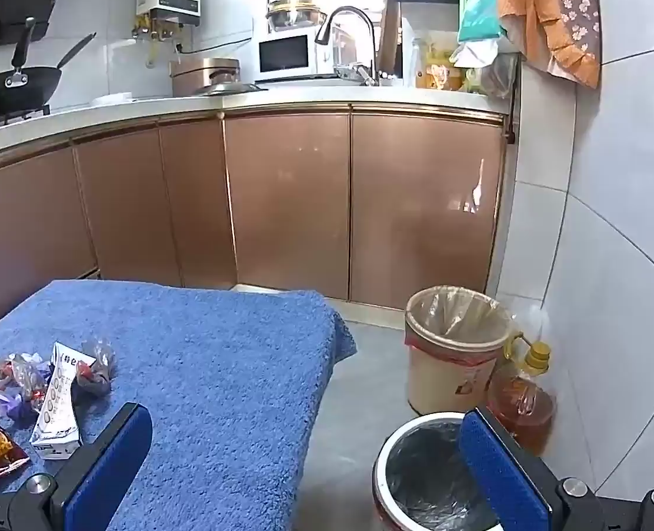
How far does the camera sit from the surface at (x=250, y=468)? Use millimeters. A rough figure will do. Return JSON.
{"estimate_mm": 259}
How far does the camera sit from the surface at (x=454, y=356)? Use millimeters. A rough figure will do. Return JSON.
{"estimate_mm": 739}
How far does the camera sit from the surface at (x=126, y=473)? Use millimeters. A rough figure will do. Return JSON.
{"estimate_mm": 72}
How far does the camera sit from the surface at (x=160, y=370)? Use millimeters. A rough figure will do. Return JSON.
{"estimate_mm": 371}
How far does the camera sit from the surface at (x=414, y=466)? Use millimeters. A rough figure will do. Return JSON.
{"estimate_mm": 556}
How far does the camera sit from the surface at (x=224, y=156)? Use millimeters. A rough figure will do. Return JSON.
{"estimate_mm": 1198}
